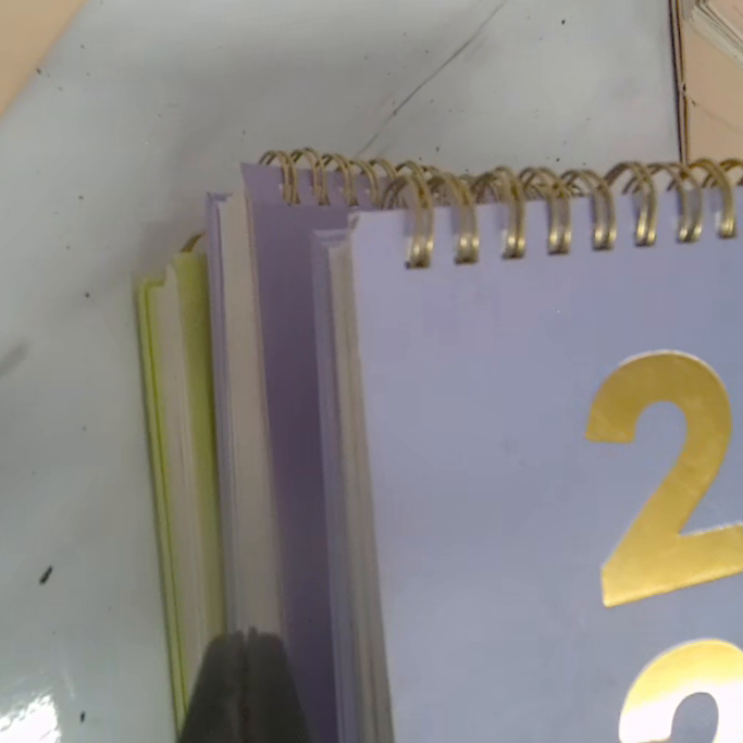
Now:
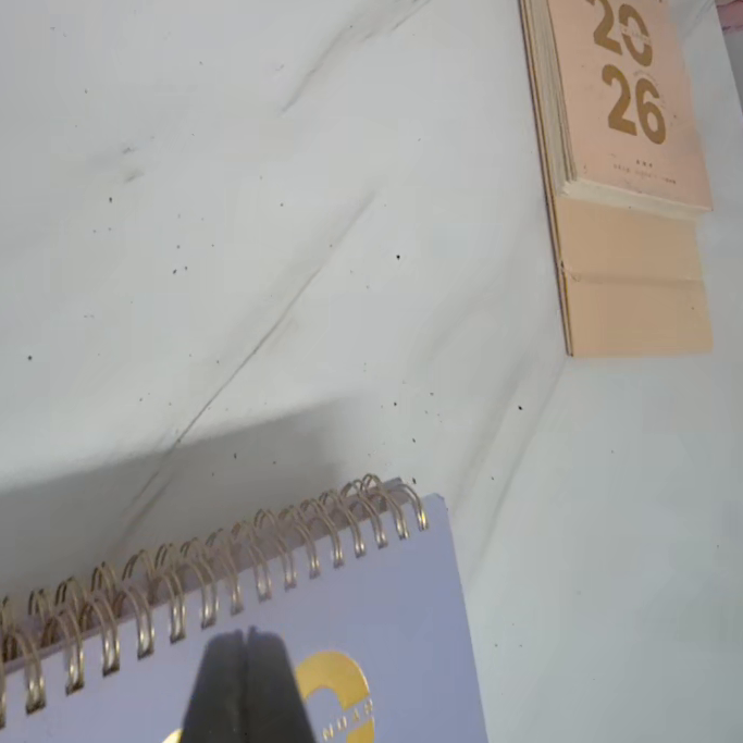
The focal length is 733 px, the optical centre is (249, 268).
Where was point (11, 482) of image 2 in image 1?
[263, 85]
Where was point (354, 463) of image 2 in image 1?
hidden
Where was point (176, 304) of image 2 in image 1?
out of view
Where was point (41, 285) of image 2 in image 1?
out of view
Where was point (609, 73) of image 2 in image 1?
out of view
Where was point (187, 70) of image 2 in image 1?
out of view
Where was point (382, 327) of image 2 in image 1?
[551, 81]
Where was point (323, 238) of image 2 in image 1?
out of view
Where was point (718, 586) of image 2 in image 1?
out of view
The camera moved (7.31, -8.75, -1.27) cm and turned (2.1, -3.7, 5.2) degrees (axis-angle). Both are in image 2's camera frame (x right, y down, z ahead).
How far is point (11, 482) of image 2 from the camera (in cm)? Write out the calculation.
Same point in image 1: (263, 85)
Lens distortion: small, but non-square pixels can throw off triangulation
Depth by eye ~ 19.0 cm
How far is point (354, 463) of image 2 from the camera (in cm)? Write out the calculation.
Same point in image 1: hidden, so can't triangulate
Depth by eye ~ 26.0 cm
